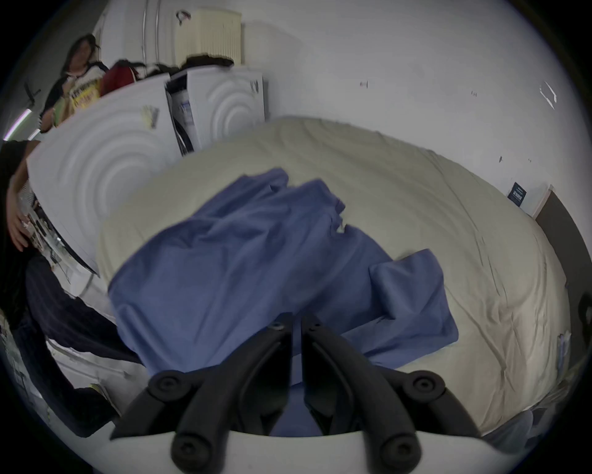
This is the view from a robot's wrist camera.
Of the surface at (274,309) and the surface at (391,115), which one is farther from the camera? Farther: the surface at (391,115)
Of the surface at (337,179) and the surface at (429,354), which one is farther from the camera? Farther: the surface at (337,179)
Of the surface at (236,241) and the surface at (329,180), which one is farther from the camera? Farther: the surface at (329,180)
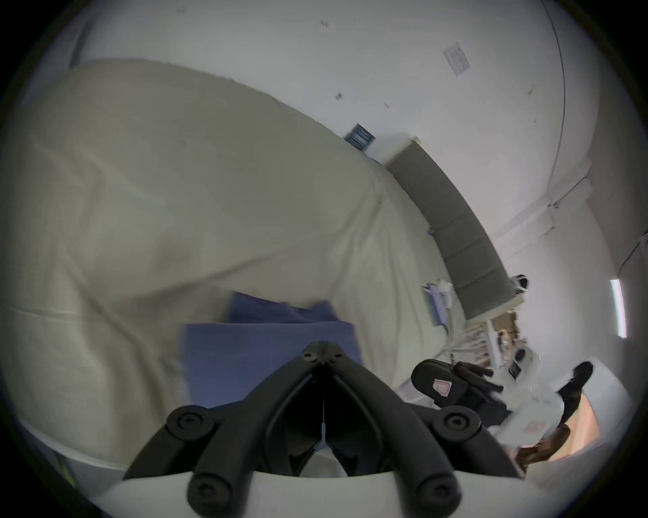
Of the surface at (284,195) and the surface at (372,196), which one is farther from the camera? Farther: the surface at (372,196)
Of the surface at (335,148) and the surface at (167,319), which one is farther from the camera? Farther: the surface at (335,148)
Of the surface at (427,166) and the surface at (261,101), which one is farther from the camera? Farther: the surface at (427,166)
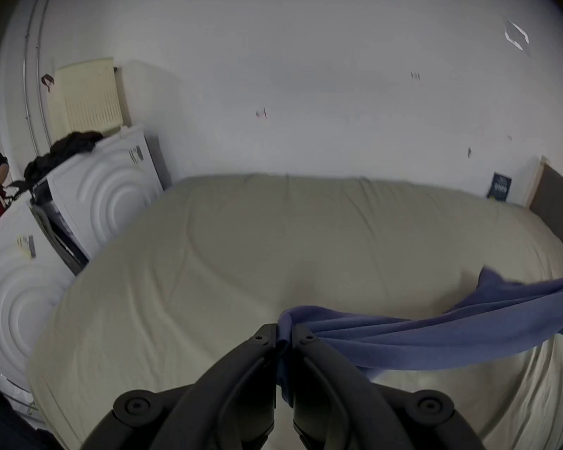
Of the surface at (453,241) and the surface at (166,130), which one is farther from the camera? Farther: the surface at (166,130)
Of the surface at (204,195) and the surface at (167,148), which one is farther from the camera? Farther: the surface at (167,148)
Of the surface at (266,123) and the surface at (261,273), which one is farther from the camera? Farther: the surface at (266,123)
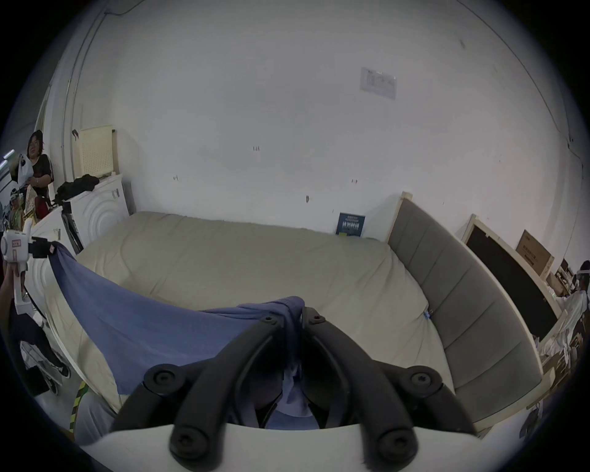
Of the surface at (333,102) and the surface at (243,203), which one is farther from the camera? Farther: the surface at (243,203)
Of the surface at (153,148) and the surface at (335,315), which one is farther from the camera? Farther: the surface at (153,148)
